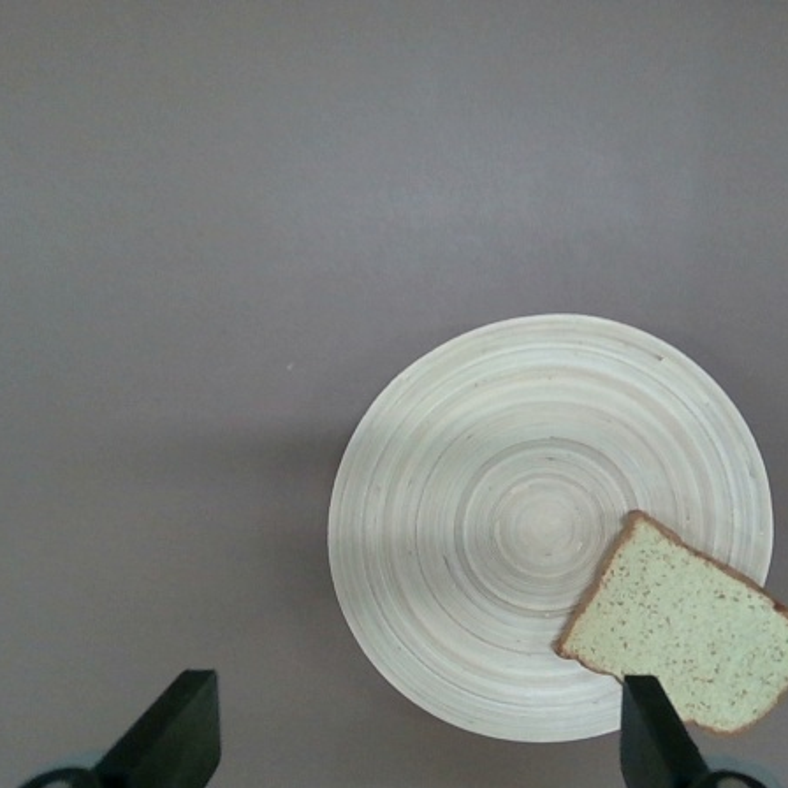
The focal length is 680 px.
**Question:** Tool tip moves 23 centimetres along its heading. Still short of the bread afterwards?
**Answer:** Yes.

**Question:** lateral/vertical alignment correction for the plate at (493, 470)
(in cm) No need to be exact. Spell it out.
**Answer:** Right by three centimetres and up by one centimetre.

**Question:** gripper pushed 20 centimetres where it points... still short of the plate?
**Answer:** Yes.

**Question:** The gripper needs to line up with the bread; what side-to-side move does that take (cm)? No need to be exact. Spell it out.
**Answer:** Right by fifteen centimetres.

